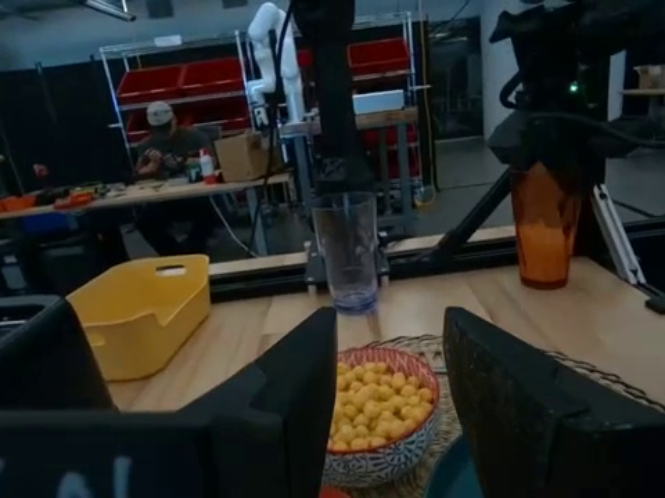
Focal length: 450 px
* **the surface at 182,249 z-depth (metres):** 3.33
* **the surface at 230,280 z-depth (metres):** 0.72
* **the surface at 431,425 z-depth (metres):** 0.30
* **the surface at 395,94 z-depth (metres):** 2.44
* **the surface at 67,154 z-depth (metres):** 3.80
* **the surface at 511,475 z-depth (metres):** 0.07
